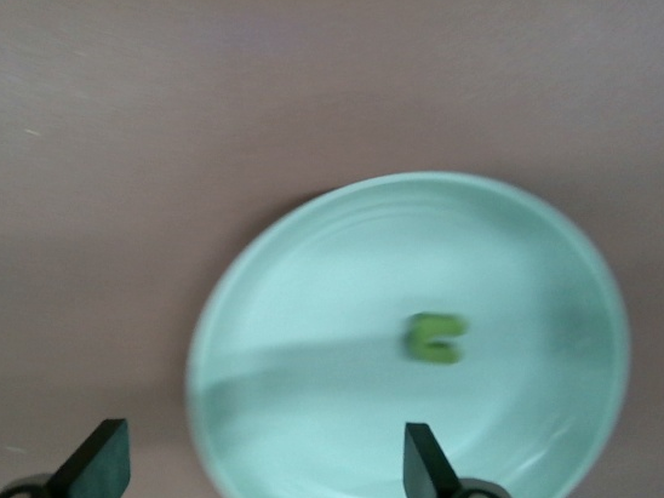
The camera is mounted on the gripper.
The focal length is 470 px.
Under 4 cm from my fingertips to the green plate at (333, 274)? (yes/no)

no

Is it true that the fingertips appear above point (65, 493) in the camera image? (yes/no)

yes

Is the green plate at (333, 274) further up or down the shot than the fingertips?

up

